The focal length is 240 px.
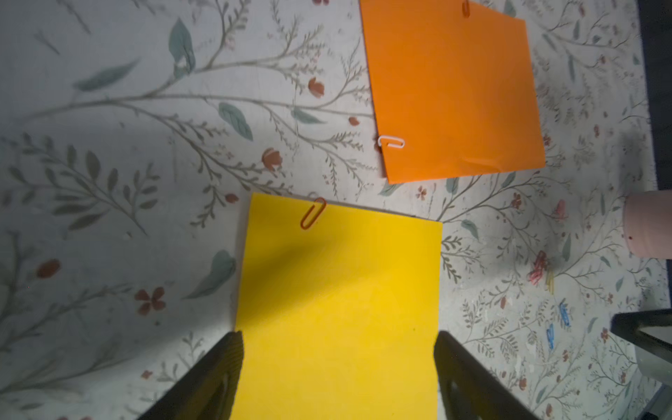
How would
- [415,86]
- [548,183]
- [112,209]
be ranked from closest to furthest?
[112,209]
[415,86]
[548,183]

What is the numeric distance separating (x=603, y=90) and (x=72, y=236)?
22.34 inches

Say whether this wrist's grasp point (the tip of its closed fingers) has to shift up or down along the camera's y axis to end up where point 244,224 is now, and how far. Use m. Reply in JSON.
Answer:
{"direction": "up", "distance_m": 0.043}

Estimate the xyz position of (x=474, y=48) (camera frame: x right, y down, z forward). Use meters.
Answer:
(0.128, -0.140, 0.218)

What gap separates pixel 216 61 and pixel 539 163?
30.8 centimetres

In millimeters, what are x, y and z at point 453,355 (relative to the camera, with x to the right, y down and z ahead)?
(40, 46, 80)

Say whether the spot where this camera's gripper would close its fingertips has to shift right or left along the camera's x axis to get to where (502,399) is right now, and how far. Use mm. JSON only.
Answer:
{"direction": "right", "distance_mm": 44}

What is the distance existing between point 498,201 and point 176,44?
268mm

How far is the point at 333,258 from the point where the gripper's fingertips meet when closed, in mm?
59

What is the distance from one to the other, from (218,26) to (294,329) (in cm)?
16.5

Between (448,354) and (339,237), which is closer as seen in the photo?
(448,354)

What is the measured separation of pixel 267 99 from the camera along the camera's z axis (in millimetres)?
138

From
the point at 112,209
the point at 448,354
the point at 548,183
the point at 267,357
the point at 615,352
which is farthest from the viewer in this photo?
the point at 615,352

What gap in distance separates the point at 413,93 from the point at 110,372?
0.773ft

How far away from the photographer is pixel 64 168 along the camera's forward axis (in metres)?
0.101

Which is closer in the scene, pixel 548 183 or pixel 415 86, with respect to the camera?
pixel 415 86

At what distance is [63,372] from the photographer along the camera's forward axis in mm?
99

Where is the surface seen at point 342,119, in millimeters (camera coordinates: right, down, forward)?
(4, -56, 158)

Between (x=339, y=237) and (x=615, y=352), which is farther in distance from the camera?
(x=615, y=352)

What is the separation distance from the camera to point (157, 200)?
0.115 meters

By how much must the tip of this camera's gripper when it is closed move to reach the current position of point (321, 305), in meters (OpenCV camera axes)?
(-0.009, 0.005, 0.051)

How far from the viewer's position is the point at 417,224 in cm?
18.0

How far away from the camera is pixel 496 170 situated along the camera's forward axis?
223 millimetres

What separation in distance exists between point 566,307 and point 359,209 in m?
0.288

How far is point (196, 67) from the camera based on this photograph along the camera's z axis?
0.124m

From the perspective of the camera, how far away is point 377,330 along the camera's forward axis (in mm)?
162

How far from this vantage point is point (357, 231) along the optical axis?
159 millimetres
